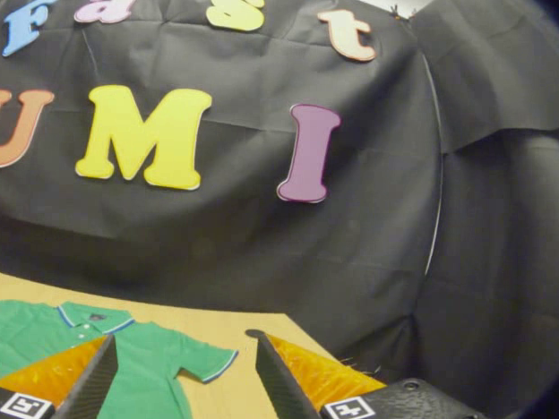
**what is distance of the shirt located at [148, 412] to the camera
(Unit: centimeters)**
Its depth is about 25.6 centimeters.

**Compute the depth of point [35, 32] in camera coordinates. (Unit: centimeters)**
Estimated at 52.9 centimeters.

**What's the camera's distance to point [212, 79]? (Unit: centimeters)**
It's about 72.1 centimeters away.

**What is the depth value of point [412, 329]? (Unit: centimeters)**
Its depth is about 77.0 centimeters.

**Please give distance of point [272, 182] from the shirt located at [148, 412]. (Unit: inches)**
Around 25.6 inches.

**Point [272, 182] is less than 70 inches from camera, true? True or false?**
true

